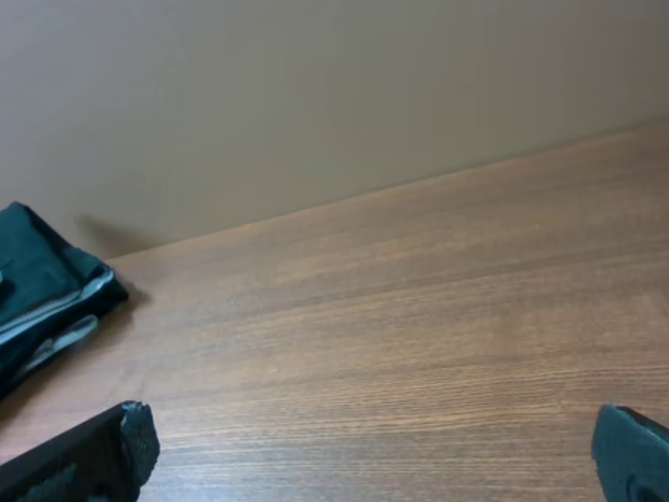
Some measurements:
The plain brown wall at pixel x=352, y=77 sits 55.5 cm from the camera.
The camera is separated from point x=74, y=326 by 59.2 cm.
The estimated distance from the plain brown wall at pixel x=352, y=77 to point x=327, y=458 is 41.7 cm.
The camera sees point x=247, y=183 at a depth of 67.2 cm.
